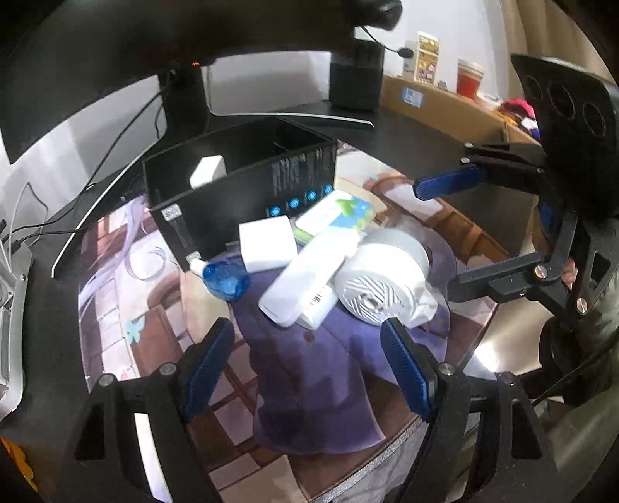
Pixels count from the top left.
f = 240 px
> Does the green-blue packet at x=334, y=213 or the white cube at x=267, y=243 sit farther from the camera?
The green-blue packet
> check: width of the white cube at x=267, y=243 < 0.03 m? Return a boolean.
False
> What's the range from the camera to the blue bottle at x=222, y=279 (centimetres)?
17.5 cm
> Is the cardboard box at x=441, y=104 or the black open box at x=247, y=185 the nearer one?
The black open box
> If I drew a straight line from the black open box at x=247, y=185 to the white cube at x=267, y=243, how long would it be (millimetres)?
50 mm
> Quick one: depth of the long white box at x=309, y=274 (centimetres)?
16.2 cm
